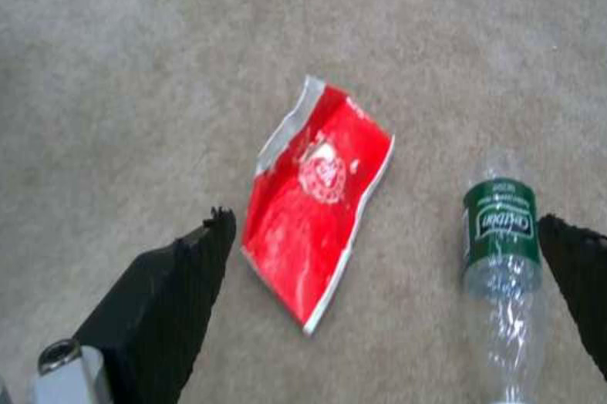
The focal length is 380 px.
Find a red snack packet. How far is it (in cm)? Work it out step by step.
Location: (323, 162)
Edge pixels: (254, 182), (357, 225)
Size in pixels = sqrt((357 - 254)**2 + (225 - 182)**2) = 112 px
Physical size ~ 9.1 cm
Depth = focal length * physical size / size in pixels = 380 * 9.1 / 112 = 30.9 cm
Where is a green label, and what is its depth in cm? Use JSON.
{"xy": [500, 226], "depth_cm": 28.2}
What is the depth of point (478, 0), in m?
0.55
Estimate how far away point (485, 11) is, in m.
0.54
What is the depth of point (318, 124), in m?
0.31
